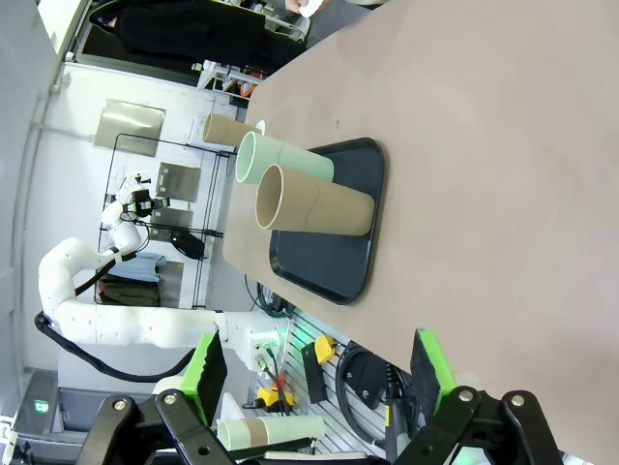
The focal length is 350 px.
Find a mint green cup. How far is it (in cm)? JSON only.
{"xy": [261, 152], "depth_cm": 52.7}
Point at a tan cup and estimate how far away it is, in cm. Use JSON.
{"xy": [295, 201], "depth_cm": 42.5}
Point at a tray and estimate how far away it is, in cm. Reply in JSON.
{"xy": [325, 263], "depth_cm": 60.5}
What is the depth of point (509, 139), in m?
0.33
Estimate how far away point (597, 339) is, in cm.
22.6
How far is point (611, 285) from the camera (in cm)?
22.1
